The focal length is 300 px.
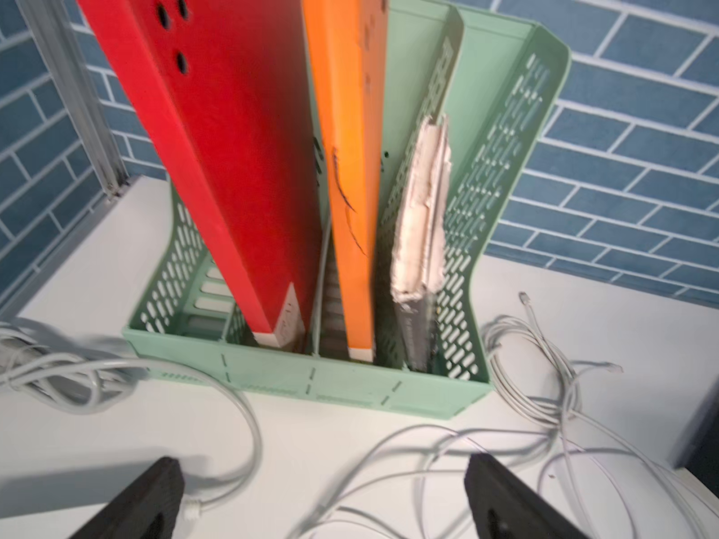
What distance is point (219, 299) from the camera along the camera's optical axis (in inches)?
14.06

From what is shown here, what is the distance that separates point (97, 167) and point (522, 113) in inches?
23.52

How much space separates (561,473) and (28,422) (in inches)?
20.68

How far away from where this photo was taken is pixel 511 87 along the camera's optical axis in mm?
336

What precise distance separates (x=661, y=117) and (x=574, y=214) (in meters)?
0.143

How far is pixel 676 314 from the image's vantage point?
56.5 cm

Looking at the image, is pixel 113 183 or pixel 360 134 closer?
pixel 360 134

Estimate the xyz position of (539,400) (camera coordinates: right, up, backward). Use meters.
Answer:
(0.216, -0.151, -0.388)

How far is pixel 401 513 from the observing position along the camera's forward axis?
274 millimetres

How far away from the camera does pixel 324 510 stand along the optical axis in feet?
0.844

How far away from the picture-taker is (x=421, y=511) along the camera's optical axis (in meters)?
0.279

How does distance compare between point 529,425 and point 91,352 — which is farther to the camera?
point 529,425

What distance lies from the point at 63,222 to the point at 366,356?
50.0 centimetres

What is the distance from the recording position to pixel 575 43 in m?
0.359

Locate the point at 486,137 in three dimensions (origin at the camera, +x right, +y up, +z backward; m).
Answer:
(0.136, 0.134, -0.354)

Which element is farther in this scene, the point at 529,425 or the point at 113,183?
the point at 113,183

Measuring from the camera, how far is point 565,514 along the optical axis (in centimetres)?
31.3

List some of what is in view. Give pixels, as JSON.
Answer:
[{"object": "grey cord", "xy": [19, 368]}]
